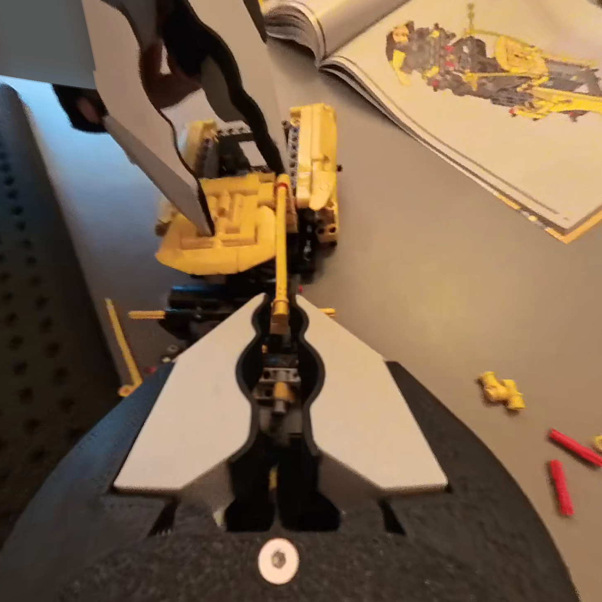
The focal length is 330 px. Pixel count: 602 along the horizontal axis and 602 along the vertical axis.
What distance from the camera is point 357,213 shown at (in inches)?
10.04

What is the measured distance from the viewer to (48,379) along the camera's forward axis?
201 mm

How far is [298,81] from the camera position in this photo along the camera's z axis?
0.338 m

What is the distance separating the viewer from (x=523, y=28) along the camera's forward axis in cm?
31.0

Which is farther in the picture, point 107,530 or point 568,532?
point 568,532

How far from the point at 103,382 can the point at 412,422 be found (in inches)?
8.00

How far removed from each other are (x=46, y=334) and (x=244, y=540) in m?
0.238

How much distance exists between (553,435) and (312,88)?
0.330 meters

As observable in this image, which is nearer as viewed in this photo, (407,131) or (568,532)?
(568,532)

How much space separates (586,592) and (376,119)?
12.84 inches

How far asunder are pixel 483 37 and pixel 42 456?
450 millimetres

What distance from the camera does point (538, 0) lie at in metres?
0.318

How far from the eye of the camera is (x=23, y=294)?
0.776ft

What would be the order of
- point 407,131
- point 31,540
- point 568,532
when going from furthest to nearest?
point 407,131, point 568,532, point 31,540

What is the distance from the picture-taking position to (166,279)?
252mm

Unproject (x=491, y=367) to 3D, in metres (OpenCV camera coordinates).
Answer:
(0.107, 0.039, 0.191)

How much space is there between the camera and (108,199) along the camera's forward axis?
11.90 inches

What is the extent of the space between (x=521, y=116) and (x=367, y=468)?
30.8 cm

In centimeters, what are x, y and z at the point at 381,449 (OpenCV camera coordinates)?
(1.7, 3.2, 6.9)

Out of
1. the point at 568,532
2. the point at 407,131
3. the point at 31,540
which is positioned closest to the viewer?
the point at 31,540

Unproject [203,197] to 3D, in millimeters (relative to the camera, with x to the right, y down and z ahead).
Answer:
(-48, -49, 165)

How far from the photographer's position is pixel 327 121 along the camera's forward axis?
23.6cm
